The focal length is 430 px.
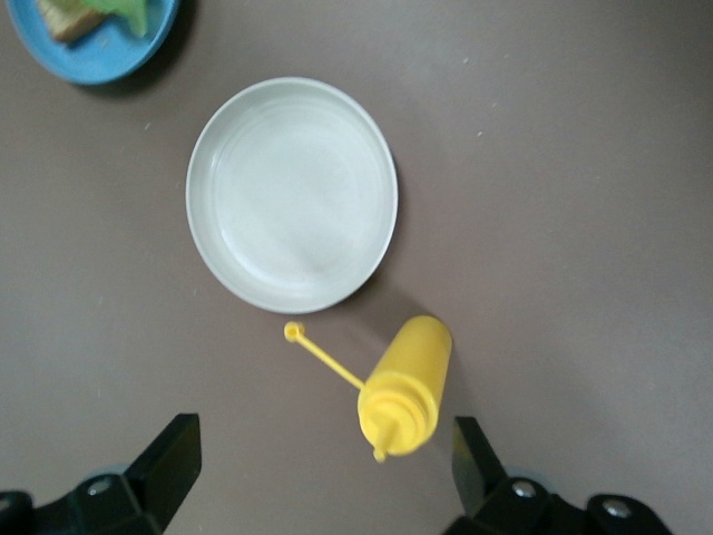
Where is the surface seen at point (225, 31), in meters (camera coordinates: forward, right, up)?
(0.390, -0.122, 0.217)

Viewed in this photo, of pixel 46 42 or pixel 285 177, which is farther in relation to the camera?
pixel 46 42

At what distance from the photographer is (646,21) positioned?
306 mm

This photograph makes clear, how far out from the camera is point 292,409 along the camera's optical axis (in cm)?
42.9

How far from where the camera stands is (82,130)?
0.445 metres

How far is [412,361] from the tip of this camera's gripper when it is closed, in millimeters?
120

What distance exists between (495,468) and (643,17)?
0.345m

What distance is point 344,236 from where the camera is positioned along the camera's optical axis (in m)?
0.381

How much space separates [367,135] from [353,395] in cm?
23.6

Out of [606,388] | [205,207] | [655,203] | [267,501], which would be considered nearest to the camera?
[655,203]

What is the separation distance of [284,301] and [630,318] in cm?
28.7

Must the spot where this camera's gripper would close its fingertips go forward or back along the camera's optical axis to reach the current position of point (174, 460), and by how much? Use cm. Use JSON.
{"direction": "back", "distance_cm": 3.6}

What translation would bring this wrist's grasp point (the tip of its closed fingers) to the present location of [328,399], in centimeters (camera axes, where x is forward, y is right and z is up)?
(25.3, -1.9, -6.6)

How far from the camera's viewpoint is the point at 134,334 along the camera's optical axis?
0.467m

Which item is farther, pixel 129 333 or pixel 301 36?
pixel 129 333

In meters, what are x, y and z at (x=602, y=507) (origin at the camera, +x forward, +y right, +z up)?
(0.096, 0.055, -0.054)

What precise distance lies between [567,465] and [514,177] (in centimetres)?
24.6

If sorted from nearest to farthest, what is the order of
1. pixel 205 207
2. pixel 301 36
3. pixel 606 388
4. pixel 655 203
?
pixel 655 203 < pixel 606 388 < pixel 301 36 < pixel 205 207

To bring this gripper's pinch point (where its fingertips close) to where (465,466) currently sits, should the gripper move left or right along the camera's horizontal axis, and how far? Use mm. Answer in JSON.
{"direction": "right", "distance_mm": 43}

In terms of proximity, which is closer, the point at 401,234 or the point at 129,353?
the point at 401,234

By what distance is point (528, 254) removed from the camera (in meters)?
0.349

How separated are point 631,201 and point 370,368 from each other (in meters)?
0.254

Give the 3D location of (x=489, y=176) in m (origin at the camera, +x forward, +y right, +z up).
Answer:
(0.349, 0.106, 0.075)

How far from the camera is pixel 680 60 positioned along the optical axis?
304 mm

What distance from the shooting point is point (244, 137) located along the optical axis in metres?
0.388

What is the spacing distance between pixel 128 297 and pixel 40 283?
122 millimetres

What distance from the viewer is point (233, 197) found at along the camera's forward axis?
1.325 feet
